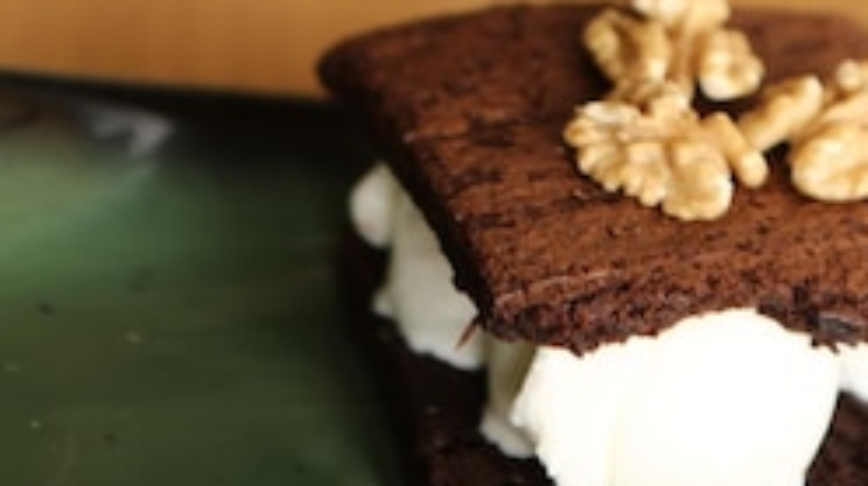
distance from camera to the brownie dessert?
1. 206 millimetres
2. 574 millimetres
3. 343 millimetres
2.
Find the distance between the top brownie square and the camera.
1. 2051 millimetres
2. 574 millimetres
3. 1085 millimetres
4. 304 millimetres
2.
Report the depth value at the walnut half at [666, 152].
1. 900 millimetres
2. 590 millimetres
2.
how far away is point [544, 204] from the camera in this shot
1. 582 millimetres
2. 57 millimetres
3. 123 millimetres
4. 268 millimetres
1.
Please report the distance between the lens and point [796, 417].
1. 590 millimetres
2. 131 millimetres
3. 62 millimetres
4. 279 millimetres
1.
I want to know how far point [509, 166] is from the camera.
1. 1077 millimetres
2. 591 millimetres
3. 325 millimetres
2.
